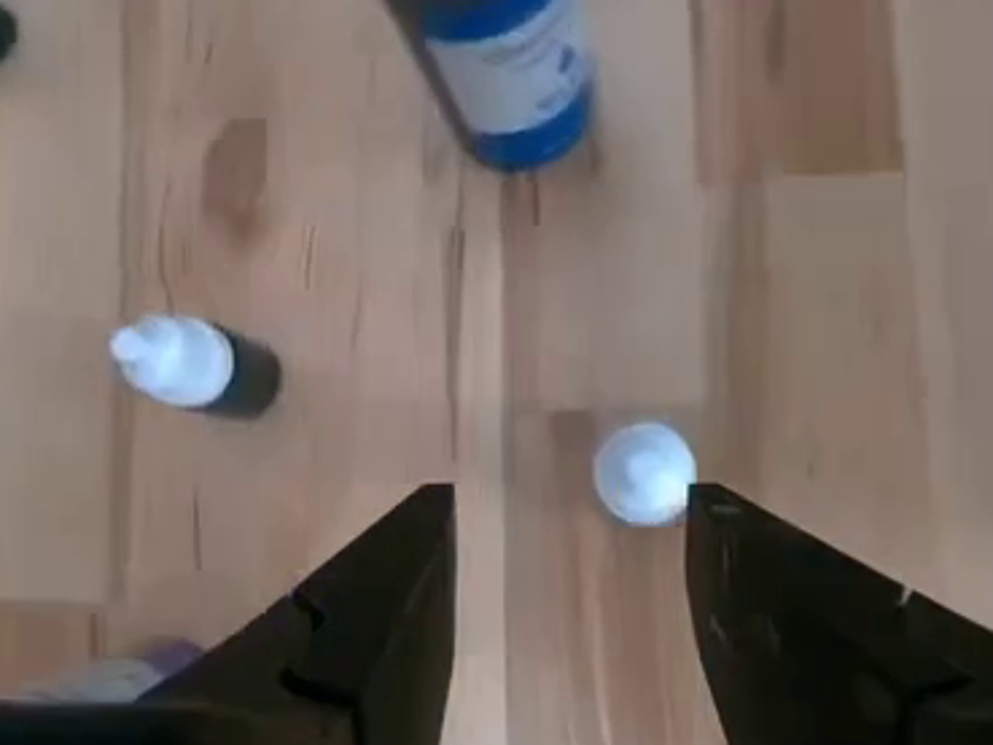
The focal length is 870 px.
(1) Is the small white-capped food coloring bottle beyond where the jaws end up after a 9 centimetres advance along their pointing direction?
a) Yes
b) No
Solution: b)
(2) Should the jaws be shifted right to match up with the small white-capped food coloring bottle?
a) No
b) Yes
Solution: b)
